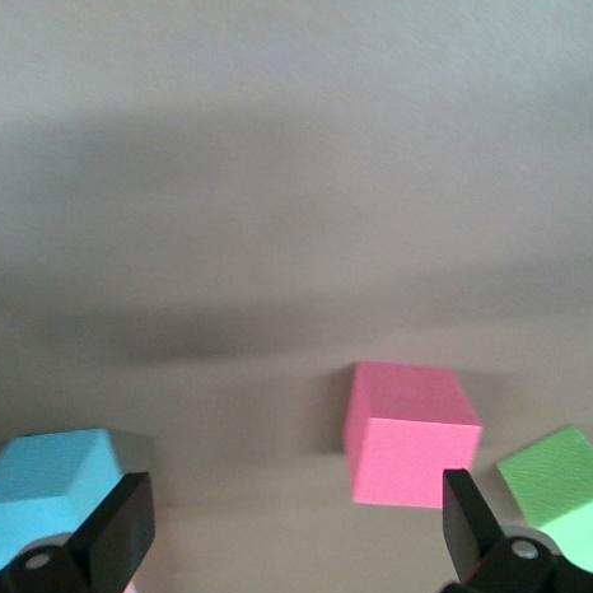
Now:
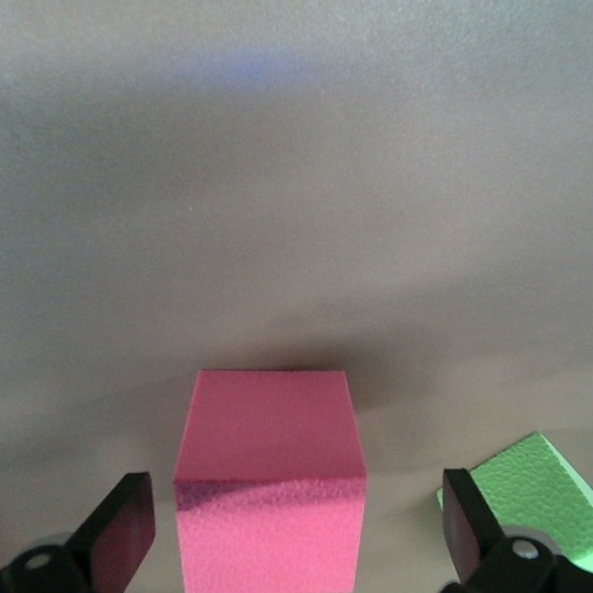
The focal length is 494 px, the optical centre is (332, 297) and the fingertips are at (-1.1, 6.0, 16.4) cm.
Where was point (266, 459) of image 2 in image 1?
[417, 410]
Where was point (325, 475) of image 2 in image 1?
[455, 422]
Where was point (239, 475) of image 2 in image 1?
[404, 416]
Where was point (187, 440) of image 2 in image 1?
[365, 397]
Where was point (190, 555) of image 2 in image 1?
[365, 469]
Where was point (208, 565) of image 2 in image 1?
[375, 478]
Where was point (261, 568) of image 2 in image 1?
[406, 482]
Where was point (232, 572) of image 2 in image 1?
[388, 484]
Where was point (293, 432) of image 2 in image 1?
[429, 399]
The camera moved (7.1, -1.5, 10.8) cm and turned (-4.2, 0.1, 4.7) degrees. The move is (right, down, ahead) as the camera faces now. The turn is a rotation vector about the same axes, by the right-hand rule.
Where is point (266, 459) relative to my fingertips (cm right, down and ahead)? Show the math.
In image 1: (417, 410)
Lens distortion: small
Without the rotation = (417, 410) rotated by (4.2, -0.1, -4.7) degrees = (422, 365)
Disparity in x = 422 - 266 = 156 px
Pixels from centre = 422 - 332 = 90 px
Depth = (focal length × move right - pixels from centre × move ahead) / disparity = (494 × 7.1 - 90 × 10.8) / 156 = (3507.4 - 972) / 156 = 2535.4 / 156 = 16.3 cm
Right of the camera = (x - centre x) × depth / focal length = (266 - 332) × 16.3 / 494 = -2.2 cm
Down from the camera = (y - centre y) × depth / focal length = (459 - 297) × 16.3 / 494 = 5.3 cm
Offset = (right, down, depth) - fingertips = (-2.2, 5.3, 16.3) - (-1.1, 6.0, 16.4) = (-1.1, -0.7, -0.1) cm
Is that point where the fingertips would close? yes
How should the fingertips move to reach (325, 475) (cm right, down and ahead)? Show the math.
In image 1: (455, 422)
Lens distortion: small
Without the rotation = (455, 422) rotated by (4.2, -0.1, -4.7) degrees = (460, 374)
Disparity in x = 460 - 325 = 135 px
Pixels from centre = 460 - 332 = 128 px
Depth = (focal length × move right - pixels from centre × move ahead) / disparity = (494 × 7.1 - 128 × 10.8) / 135 = (3507.4 - 1382.4) / 135 = 2125 / 135 = 15.7 cm
Right of the camera = (x - centre x) × depth / focal length = (325 - 332) × 15.7 / 494 = -0.2 cm
Down from the camera = (y - centre y) × depth / focal length = (475 - 297) × 15.7 / 494 = 5.7 cm
Offset = (right, down, depth) - fingertips = (-0.2, 5.7, 15.7) - (-1.1, 6.0, 16.4) = (0.9, -0.3, -0.7) cm
Is that point where the fingertips would close? yes
